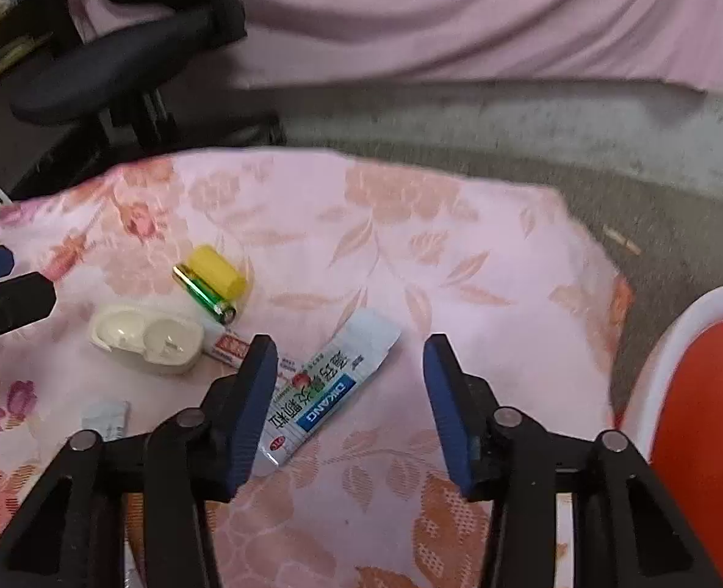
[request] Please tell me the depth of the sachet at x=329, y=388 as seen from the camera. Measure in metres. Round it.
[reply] Roughly 0.14 metres
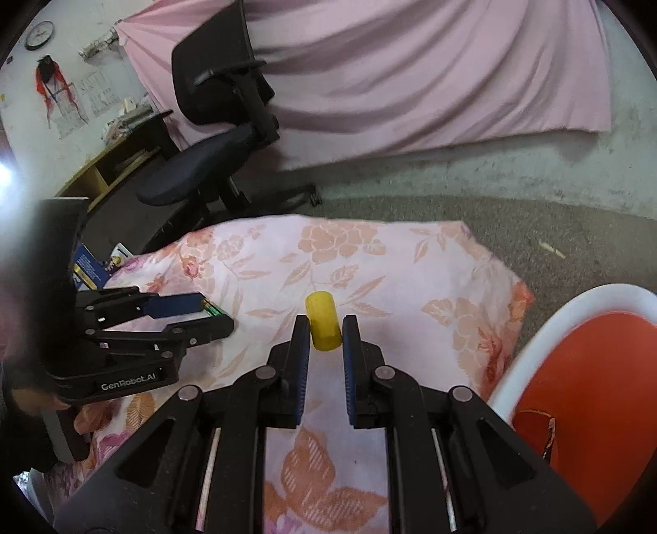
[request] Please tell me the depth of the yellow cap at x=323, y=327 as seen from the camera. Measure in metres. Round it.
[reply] Roughly 0.12 metres
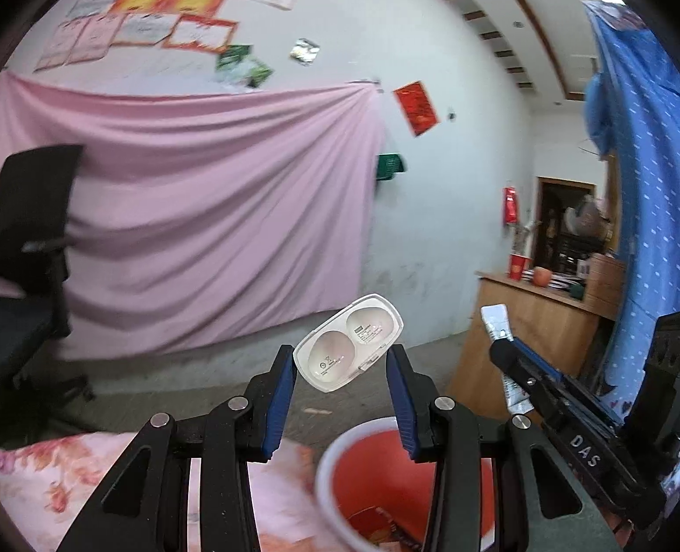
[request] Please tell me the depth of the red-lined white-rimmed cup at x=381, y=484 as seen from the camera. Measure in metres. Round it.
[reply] Roughly 0.39 metres
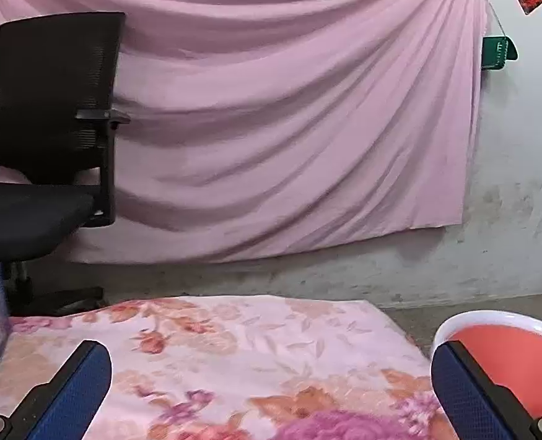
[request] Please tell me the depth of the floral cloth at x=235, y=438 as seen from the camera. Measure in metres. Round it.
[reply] Roughly 0.23 metres
